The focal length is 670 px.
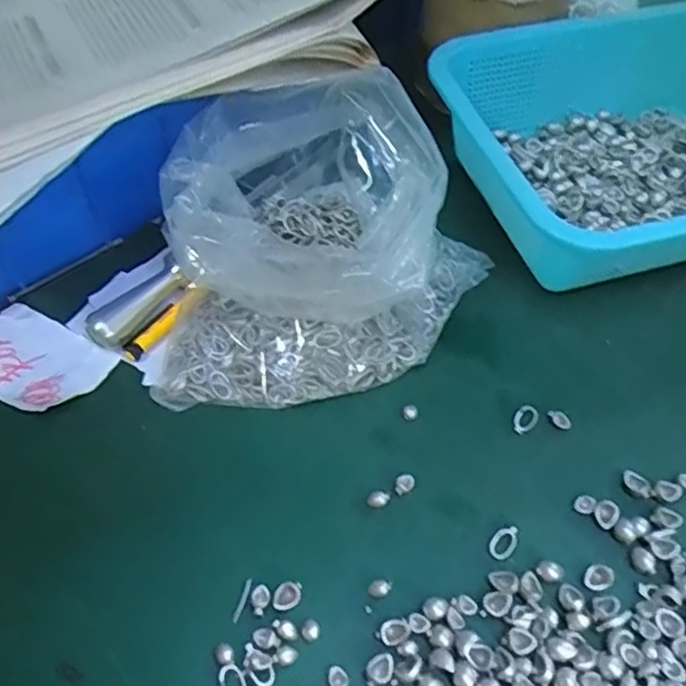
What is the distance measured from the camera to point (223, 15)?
332 mm

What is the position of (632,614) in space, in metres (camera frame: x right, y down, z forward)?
(0.126, 0.118, 0.292)

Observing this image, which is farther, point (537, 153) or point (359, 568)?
point (537, 153)

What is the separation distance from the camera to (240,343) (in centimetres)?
35.1

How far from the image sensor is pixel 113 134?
0.342 m

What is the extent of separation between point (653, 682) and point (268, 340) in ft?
0.755

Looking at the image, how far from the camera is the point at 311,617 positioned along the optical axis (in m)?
0.289

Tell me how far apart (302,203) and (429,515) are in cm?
18.0

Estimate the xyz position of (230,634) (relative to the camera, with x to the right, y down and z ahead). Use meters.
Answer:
(-0.048, 0.124, 0.285)

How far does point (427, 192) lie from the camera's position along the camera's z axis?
0.315 m

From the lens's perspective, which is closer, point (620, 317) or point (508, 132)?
point (620, 317)

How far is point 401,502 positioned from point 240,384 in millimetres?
101

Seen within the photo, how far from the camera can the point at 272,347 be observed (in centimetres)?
35.0

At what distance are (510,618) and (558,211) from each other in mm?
252

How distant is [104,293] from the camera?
388 millimetres

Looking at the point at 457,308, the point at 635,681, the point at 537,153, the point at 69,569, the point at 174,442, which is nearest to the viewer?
the point at 635,681

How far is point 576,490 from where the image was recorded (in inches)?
13.02

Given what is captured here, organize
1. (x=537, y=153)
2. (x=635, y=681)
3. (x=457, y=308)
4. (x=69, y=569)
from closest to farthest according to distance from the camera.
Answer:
(x=635, y=681), (x=69, y=569), (x=457, y=308), (x=537, y=153)

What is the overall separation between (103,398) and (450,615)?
0.206 m

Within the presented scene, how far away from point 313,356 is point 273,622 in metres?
0.130

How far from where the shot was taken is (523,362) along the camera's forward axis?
1.214ft

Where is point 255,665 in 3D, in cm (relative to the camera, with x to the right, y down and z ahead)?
(-3.6, 13.2, 27.5)

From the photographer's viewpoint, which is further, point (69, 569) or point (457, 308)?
point (457, 308)
